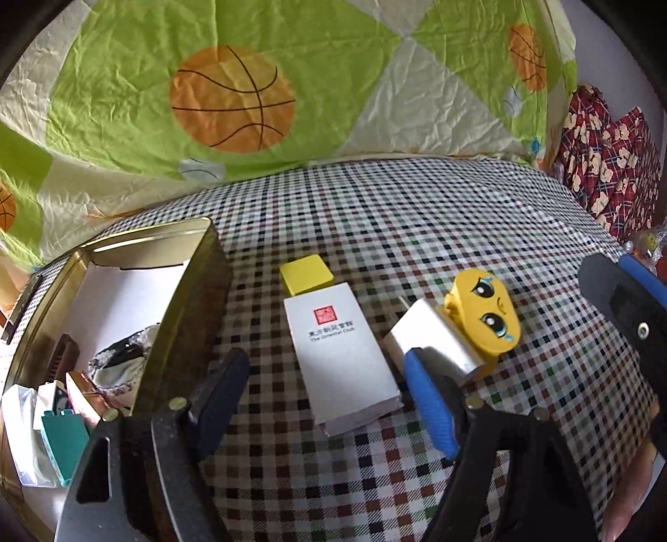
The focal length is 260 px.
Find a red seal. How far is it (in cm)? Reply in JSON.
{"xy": [325, 315], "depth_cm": 13.5}
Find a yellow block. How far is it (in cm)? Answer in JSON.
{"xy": [306, 273], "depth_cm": 16.2}
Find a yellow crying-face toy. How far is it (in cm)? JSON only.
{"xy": [490, 314], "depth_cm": 11.7}
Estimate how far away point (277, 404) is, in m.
0.126
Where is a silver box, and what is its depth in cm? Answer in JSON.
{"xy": [434, 342], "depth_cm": 10.9}
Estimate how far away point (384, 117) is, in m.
0.297
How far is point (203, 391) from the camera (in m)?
0.076
